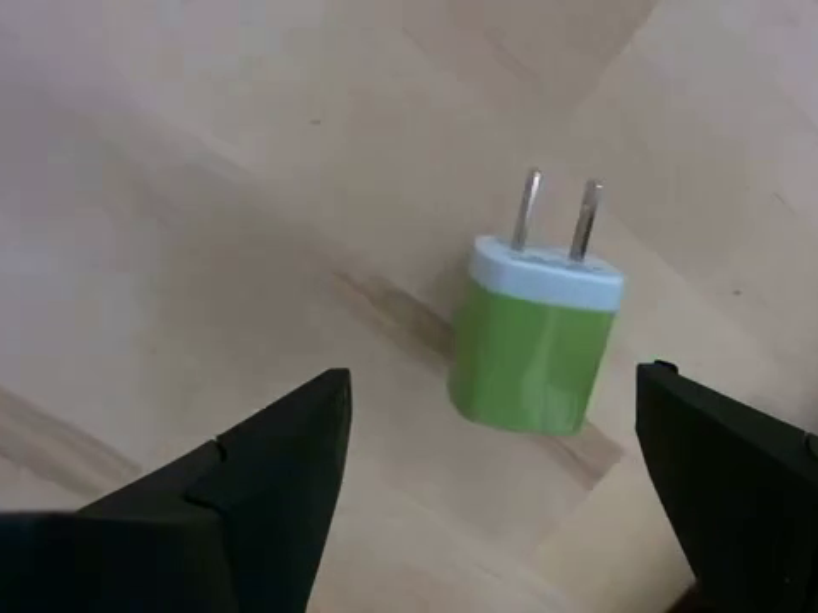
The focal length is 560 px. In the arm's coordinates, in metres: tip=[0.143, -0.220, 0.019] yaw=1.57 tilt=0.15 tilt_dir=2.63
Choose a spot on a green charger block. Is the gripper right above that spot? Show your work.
Green charger block: at (534, 348)
Spot straight below the gripper: (500, 378)
Offset right in the picture ≈ 0.007 m
Offset up in the picture ≈ 0.007 m
Picture right, in the arm's axes = (cos(yaw), sin(yaw)) = (cos(1.57), sin(1.57)) = (0.001, 1.000)
Picture up, in the arm's axes = (-sin(yaw), cos(yaw)) = (-1.000, 0.001)
Move = offset right * picture right + offset up * picture up = 0.007 * (0.001, 1.000) + 0.007 * (-1.000, 0.001) = (-0.007, 0.007) m
New position = tip + move = (0.143, -0.220) + (-0.007, 0.007) = (0.136, -0.213) m
Length of the move = sqrt((-0.007)^2 + 0.007^2) = 0.010 m
Lined up (within 0.02 m)? 0.010 < 0.02, so yes
